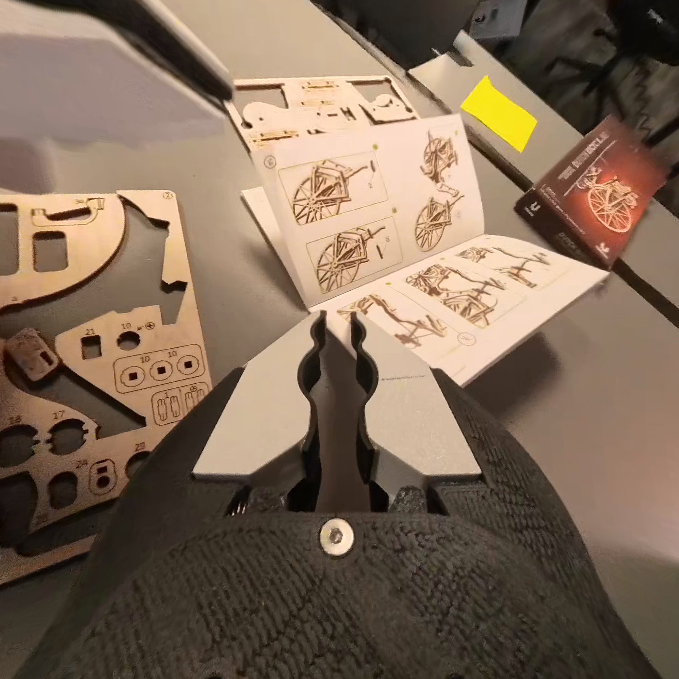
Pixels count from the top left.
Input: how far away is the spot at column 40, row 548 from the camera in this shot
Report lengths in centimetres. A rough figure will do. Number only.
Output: 10
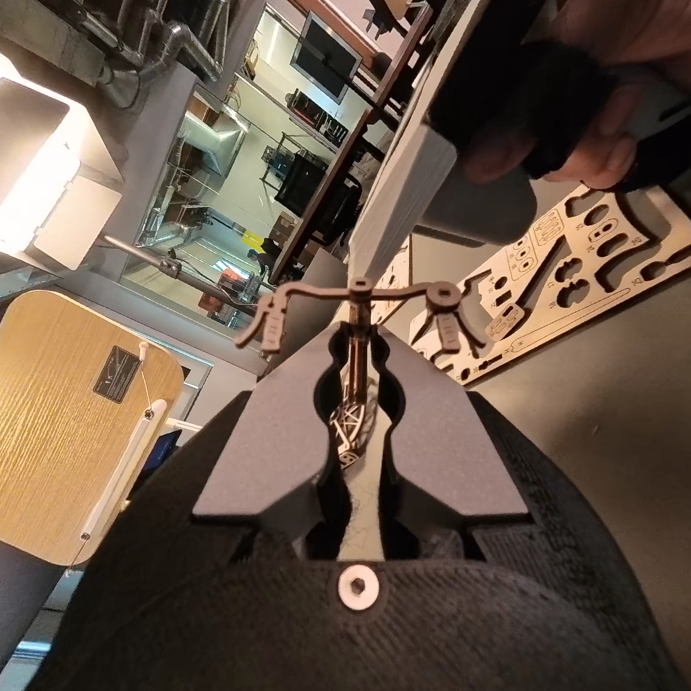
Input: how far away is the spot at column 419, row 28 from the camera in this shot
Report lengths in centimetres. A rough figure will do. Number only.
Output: 188
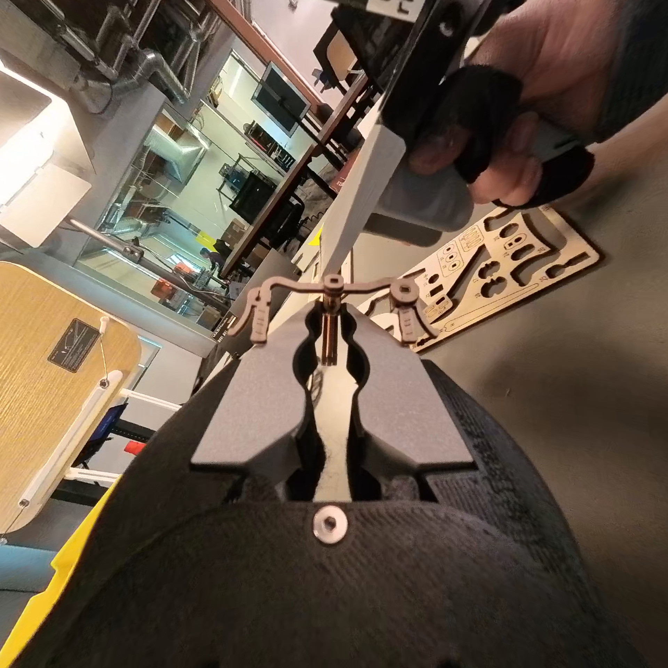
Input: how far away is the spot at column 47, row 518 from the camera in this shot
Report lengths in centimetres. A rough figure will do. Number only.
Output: 179
